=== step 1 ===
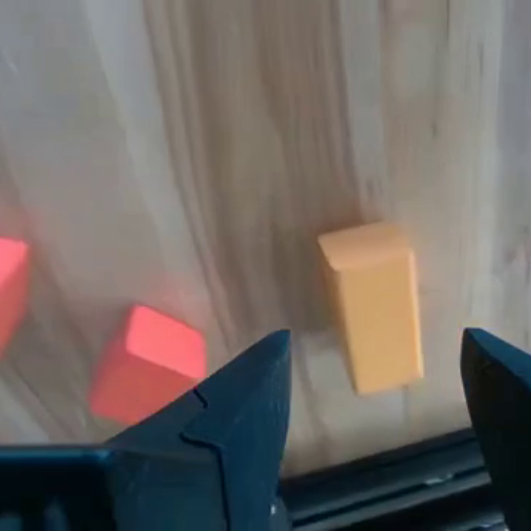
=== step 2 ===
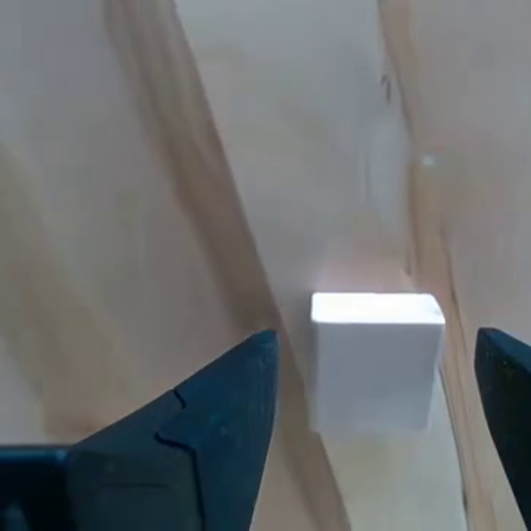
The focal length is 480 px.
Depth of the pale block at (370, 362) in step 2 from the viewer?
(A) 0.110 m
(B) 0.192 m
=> (A) 0.110 m
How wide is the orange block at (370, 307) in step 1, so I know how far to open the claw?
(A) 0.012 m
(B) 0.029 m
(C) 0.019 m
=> (B) 0.029 m
